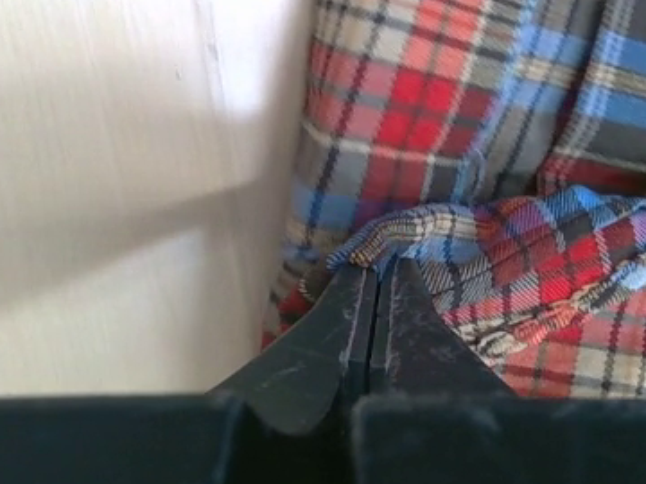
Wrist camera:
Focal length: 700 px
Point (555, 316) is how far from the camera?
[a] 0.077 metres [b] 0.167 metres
b
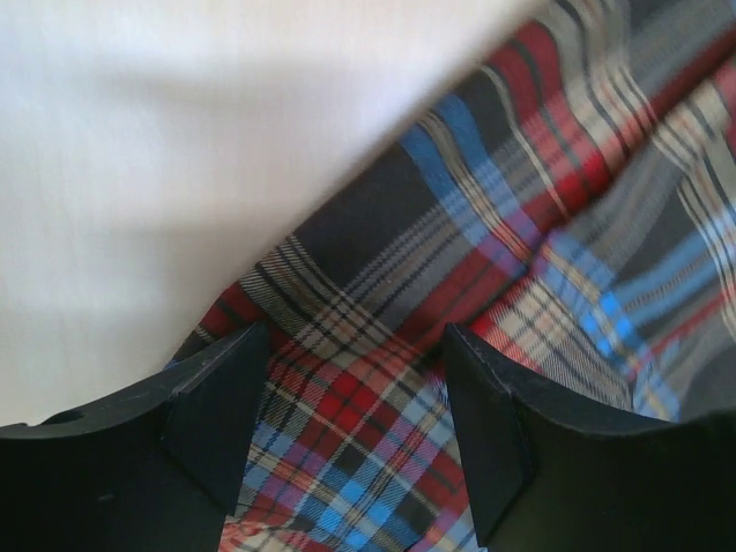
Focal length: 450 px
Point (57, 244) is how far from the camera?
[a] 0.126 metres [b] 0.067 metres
a
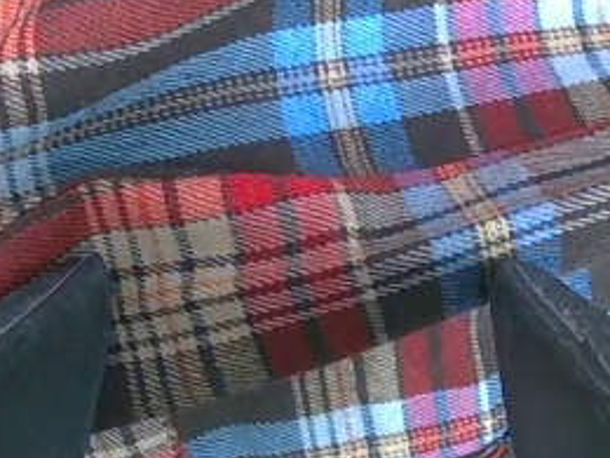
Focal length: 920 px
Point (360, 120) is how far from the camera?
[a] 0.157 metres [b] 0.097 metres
a
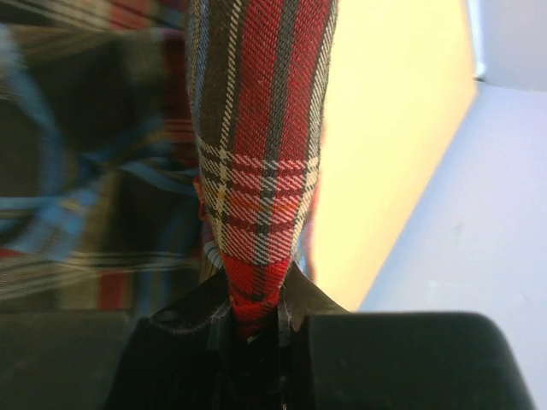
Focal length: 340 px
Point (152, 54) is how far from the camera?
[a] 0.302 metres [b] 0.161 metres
b
